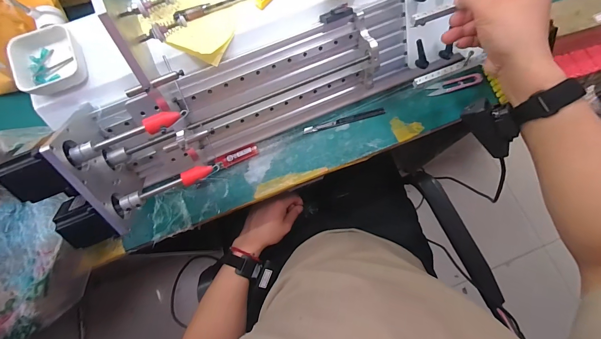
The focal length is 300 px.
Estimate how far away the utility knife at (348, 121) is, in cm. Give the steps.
Edge pixels: (303, 131), (384, 110)
Physical size across the view ≈ 15.1 cm
Apparent size = √((384 − 303)² + (131 − 110)²) = 84 px
Depth = focal length × physical size / apparent size = 300 × 15.1 / 84 = 53.9 cm
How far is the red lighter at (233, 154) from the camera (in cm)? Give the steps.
Edge pixels: (215, 163), (257, 146)
Physical size across the view ≈ 7.8 cm
Apparent size = √((257 − 215)² + (163 − 146)²) = 45 px
Depth = focal length × physical size / apparent size = 300 × 7.8 / 45 = 52.0 cm
